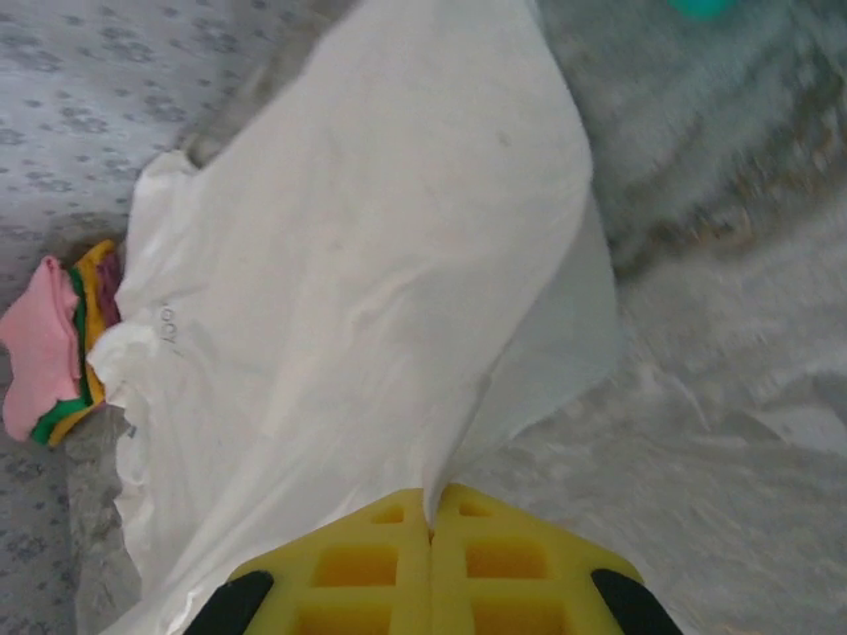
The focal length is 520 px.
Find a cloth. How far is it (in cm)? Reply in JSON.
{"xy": [36, 330], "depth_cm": 69.6}
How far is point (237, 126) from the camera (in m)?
0.56
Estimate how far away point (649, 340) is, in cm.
27.3
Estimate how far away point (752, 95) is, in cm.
25.4
